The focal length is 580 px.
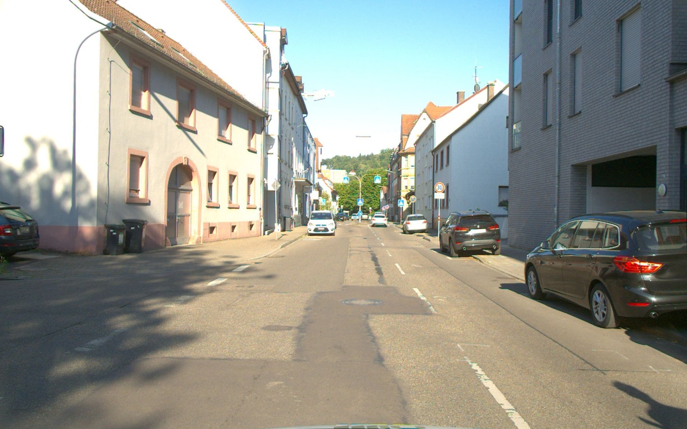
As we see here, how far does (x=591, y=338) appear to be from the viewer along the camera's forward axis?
757cm

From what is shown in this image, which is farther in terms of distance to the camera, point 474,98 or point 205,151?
point 474,98

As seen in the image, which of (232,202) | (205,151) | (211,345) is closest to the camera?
(211,345)

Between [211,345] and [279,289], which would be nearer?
[211,345]

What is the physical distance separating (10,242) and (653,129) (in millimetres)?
16149

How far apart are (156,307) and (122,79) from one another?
11876 mm

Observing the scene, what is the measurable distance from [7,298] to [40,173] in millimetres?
8729

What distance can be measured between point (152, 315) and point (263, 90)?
26.1m

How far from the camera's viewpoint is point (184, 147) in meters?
23.5

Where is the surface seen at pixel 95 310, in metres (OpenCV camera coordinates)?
(-3.92, 1.47, 8.93)

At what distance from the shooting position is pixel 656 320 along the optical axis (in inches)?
332

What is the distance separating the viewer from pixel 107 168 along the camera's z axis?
714 inches

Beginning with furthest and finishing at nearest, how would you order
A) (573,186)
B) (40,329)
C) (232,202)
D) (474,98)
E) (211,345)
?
(474,98), (232,202), (573,186), (40,329), (211,345)

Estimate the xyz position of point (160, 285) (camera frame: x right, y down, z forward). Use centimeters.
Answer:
(-389, 147, 1192)

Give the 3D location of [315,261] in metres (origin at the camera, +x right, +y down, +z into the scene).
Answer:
(-1.07, 1.52, 18.06)

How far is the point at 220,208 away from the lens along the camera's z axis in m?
27.4

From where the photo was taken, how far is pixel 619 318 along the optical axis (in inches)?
353

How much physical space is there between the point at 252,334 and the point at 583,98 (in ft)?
48.1

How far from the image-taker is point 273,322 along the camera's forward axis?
8.23 meters

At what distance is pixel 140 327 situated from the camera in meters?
7.76

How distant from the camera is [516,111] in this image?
26180 millimetres

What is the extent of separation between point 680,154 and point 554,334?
24.8 ft

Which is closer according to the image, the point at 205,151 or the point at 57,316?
the point at 57,316
